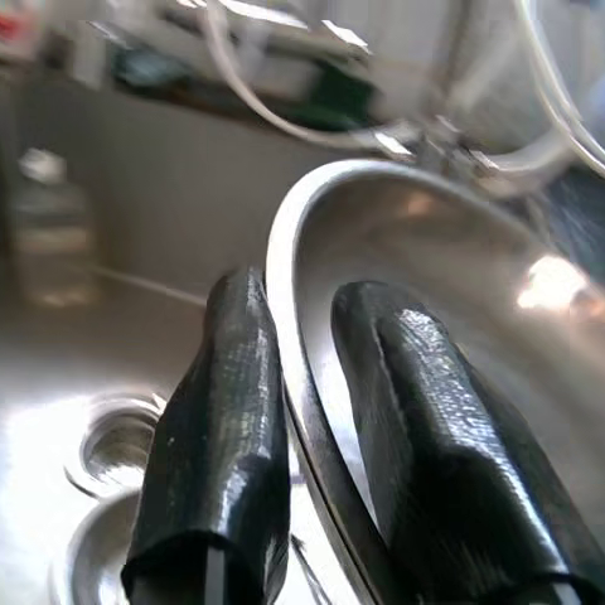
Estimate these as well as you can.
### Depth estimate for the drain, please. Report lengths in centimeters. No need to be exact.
44 cm

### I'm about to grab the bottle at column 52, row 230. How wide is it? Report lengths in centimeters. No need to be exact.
8 cm

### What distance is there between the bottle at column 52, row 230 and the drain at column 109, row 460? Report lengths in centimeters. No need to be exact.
23 cm

